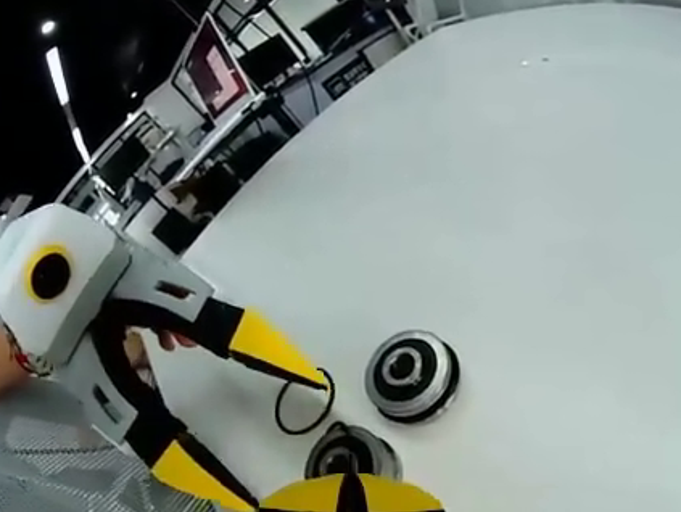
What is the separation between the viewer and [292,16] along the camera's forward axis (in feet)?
10.007

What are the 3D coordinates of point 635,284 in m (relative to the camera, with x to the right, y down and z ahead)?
(0.142, 0.007, 0.119)

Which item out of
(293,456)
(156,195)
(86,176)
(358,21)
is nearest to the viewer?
(293,456)

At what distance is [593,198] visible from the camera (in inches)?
6.58

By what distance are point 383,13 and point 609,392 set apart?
2525mm

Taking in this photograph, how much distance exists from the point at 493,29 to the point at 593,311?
29.96 inches

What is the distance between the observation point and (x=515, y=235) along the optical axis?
0.184 meters

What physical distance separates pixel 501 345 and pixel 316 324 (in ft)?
0.414

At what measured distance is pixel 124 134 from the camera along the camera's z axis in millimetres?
4077

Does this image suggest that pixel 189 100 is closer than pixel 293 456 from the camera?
No

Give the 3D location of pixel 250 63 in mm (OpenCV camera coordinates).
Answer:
(-672, -1465, 2204)

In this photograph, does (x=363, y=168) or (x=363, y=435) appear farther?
(x=363, y=168)

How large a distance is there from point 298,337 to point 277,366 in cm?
8.9

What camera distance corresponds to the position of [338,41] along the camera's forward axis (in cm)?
200.3

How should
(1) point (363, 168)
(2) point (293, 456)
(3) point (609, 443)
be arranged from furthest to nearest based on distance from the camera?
(1) point (363, 168), (2) point (293, 456), (3) point (609, 443)

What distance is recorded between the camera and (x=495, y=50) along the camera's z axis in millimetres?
463

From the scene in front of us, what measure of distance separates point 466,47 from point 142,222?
347.6 centimetres

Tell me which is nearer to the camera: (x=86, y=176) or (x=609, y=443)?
(x=609, y=443)

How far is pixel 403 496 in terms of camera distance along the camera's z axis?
0.077 meters

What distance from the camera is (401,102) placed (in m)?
0.470

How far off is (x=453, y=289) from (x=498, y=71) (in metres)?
0.372

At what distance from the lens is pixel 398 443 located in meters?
0.138

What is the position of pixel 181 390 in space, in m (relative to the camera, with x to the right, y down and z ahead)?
(-0.150, 0.120, 0.273)
